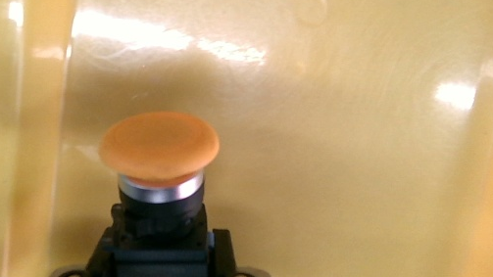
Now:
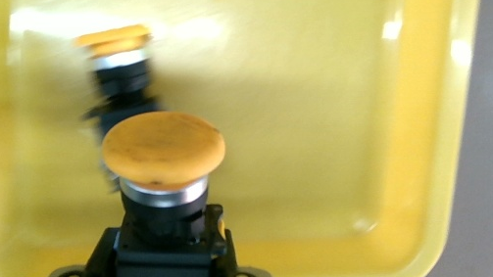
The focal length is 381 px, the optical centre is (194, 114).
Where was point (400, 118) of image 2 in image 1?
[486, 225]
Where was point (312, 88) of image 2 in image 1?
[390, 181]
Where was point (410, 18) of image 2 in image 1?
out of view
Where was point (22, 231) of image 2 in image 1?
out of view
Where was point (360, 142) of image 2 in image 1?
[435, 245]
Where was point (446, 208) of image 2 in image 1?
out of view
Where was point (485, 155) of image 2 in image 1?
out of view
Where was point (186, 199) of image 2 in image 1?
moved
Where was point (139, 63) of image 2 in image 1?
hidden
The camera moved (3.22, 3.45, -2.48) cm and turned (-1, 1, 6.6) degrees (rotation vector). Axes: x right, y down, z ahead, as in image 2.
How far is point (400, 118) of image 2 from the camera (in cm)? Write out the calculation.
In image 1: (486, 225)
Lens distortion: small
Corrected for the turn = (486, 225) rotated by (1, -1, -6.6) degrees = (485, 183)
Disparity in x = 485 - 400 = 85 px
Pixels from centre = 485 - 194 = 291 px
Depth = (focal length × move right - pixels from centre × move ahead) / disparity = (381 × 3.22 - 291 × (-2.48)) / 85 = (1226.82 - (-721.68)) / 85 = 1948.5 / 85 = 22.9 cm
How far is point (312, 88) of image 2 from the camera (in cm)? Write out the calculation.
In image 1: (390, 181)
Lens distortion: small
Corrected for the turn = (390, 181) rotated by (1, -1, -6.6) degrees = (387, 151)
Disparity in x = 387 - 312 = 75 px
Pixels from centre = 387 - 194 = 193 px
Depth = (focal length × move right - pixels from centre × move ahead) / disparity = (381 × 3.22 - 193 × (-2.48)) / 75 = (1226.82 - (-478.64)) / 75 = 1705.46 / 75 = 22.7 cm
